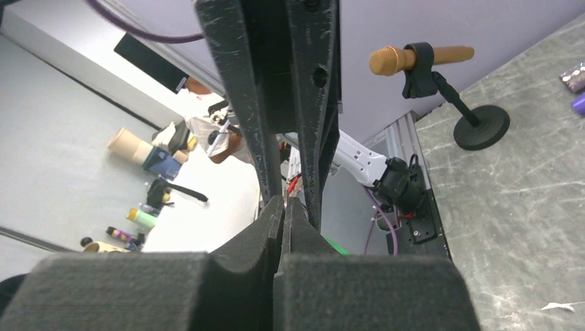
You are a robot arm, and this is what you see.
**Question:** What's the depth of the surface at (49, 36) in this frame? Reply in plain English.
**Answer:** From the viewpoint of this photo, the surface at (49, 36) is 264.3 centimetres away.

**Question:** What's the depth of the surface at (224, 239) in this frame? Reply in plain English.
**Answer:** From the viewpoint of this photo, the surface at (224, 239) is 278.4 centimetres away.

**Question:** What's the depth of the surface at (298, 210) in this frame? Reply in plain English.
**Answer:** From the viewpoint of this photo, the surface at (298, 210) is 11.9 centimetres away.

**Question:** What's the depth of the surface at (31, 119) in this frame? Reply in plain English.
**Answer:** From the viewpoint of this photo, the surface at (31, 119) is 244.7 centimetres away.

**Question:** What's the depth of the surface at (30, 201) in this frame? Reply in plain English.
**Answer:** From the viewpoint of this photo, the surface at (30, 201) is 216.9 centimetres away.

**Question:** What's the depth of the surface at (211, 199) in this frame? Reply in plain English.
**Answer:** From the viewpoint of this photo, the surface at (211, 199) is 291.3 centimetres away.

